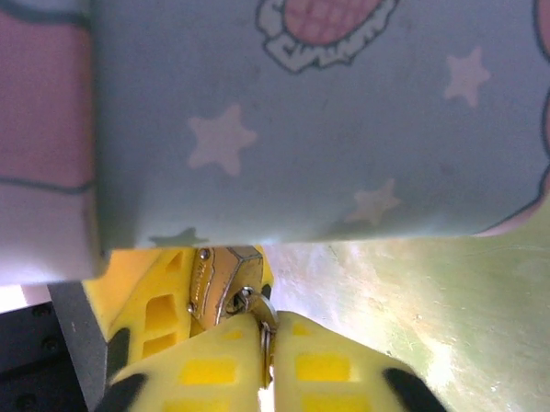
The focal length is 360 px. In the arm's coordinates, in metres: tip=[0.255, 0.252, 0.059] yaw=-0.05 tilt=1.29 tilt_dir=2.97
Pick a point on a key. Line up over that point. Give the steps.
Key: pixel (264, 336)
Spot straight below the gripper: (419, 296)
Error right in the image: about 0.012 m (measured in the arm's xy plane; from this camera angle, the point appears left of the landing spot)
Error up in the image: about 0.010 m (measured in the arm's xy plane; from this camera angle, the point appears below the landing spot)
Image right, in the arm's axes = (cos(yaw), sin(yaw)) = (cos(-0.05), sin(-0.05)) = (0.999, -0.050)
Image up, in the arm's axes = (-sin(yaw), cos(yaw)) = (0.050, 0.999)
Move = error right * image right + error up * image up = 0.012 * (0.999, -0.050) + 0.010 * (0.050, 0.999) = (0.012, 0.009) m
New position = tip + move = (0.255, 0.252) + (0.012, 0.009) = (0.267, 0.261) m
Distance to move = sqrt(0.012^2 + 0.009^2) = 0.015 m
Lined up already (within 0.02 m)? 0.015 < 0.02, so yes
